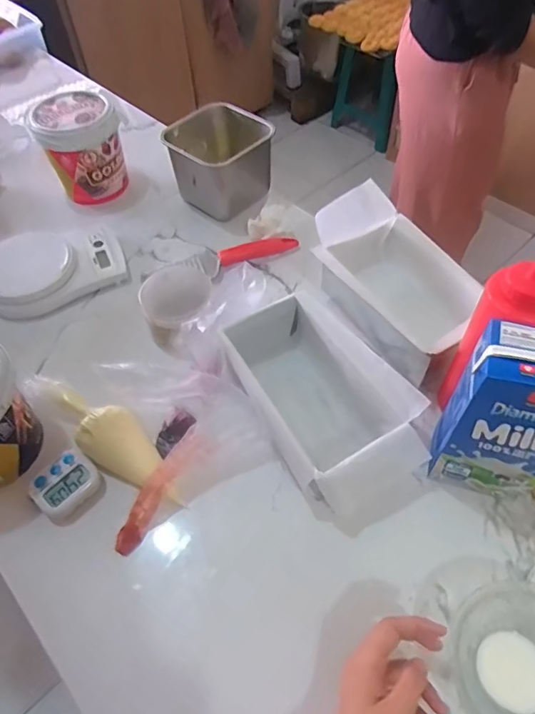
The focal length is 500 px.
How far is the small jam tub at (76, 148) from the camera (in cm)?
78.4
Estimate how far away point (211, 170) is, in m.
0.71
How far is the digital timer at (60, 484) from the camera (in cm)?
51.8
